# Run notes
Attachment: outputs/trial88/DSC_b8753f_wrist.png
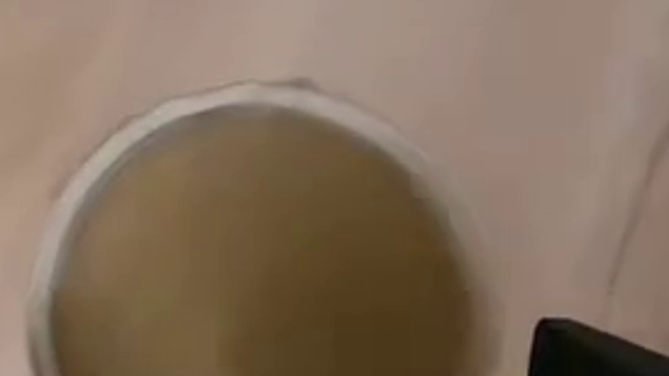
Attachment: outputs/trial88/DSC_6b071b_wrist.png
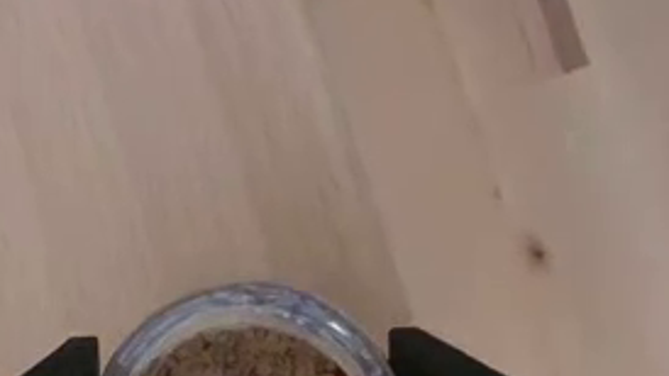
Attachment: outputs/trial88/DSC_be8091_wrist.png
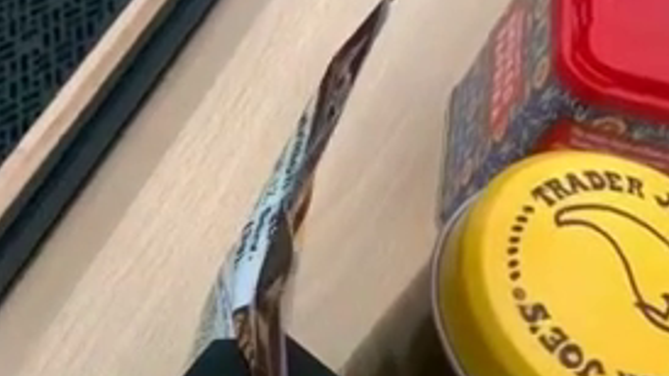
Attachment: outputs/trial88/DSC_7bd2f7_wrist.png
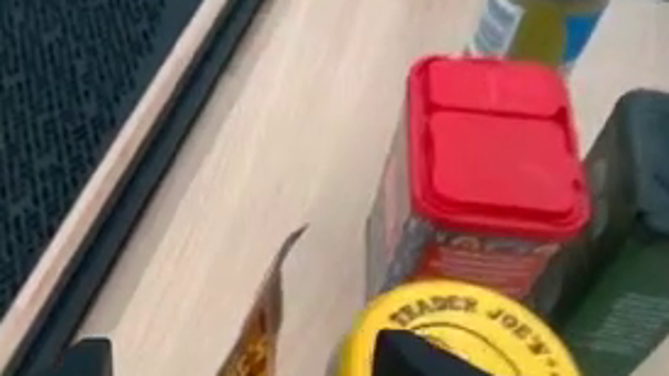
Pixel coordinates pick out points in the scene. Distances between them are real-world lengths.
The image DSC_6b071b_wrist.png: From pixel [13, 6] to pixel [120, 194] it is 4.6 centimeters.
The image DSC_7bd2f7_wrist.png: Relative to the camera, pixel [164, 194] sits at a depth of 49.4 centimeters.
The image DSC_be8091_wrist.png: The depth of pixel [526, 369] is 11.4 centimeters.
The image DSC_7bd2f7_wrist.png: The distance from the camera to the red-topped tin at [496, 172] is 23.3 centimeters.
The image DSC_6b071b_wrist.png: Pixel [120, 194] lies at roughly 15.5 centimeters from the camera.
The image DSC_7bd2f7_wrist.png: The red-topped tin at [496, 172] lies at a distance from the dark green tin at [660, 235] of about 4.5 centimeters.
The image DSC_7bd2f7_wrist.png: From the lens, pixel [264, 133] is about 34.4 centimeters away.
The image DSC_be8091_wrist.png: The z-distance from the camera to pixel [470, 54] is 29.4 centimeters.
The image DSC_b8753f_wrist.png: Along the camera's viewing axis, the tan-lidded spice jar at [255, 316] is 20.6 centimeters out.
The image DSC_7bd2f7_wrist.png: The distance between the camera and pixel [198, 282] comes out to 29.2 centimeters.
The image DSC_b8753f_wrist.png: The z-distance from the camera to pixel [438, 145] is 20.9 centimeters.
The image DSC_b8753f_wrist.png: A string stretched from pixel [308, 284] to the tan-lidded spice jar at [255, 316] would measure 1.6 centimeters.
